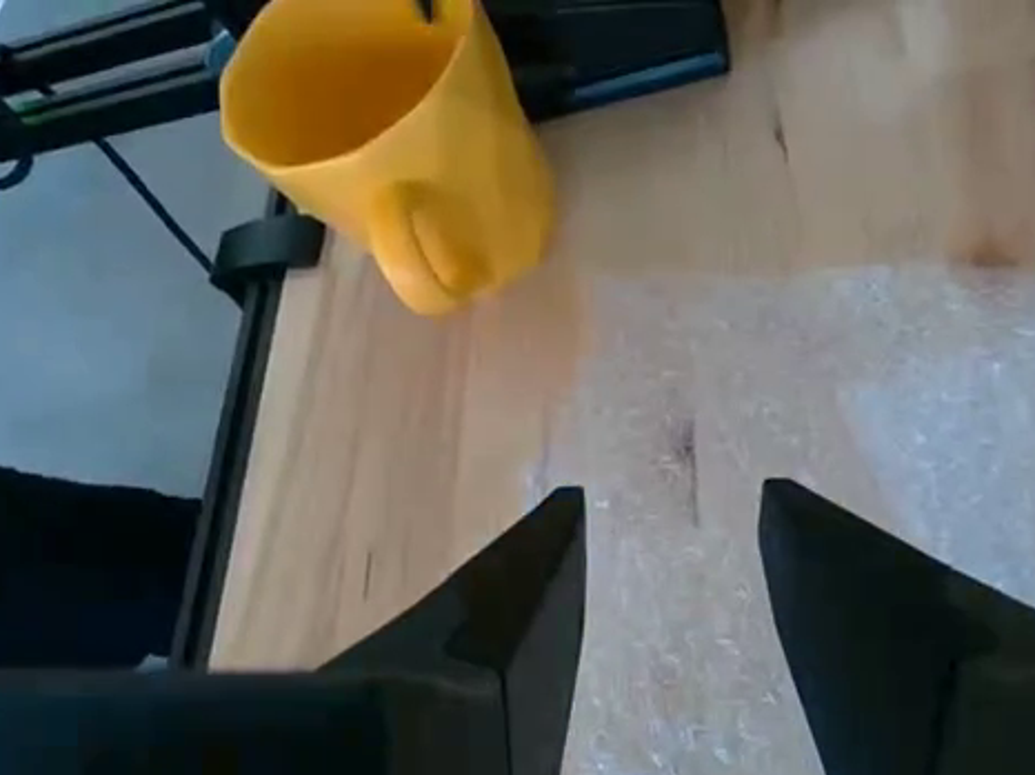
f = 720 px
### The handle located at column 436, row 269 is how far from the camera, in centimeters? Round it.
Approximately 23 centimeters

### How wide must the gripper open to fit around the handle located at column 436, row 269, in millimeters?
Approximately 41 millimeters

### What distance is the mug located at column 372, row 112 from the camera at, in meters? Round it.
Approximately 0.27 meters

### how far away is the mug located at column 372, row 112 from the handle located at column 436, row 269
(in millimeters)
Approximately 85 millimeters

